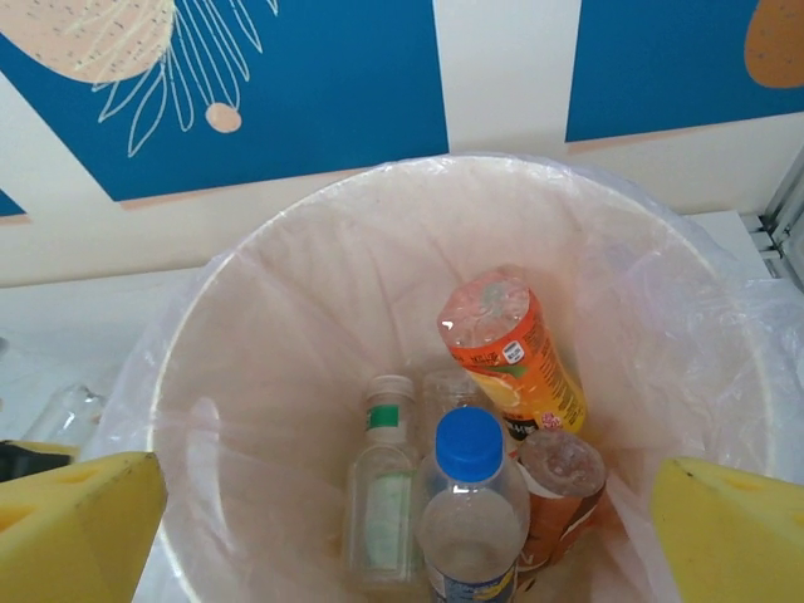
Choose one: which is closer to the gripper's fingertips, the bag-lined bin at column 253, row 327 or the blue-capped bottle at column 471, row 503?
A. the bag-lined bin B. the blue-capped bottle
B
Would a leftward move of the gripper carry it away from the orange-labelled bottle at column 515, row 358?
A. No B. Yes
B
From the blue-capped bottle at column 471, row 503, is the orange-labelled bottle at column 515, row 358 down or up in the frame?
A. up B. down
A
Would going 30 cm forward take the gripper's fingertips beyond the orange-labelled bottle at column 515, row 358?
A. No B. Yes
B
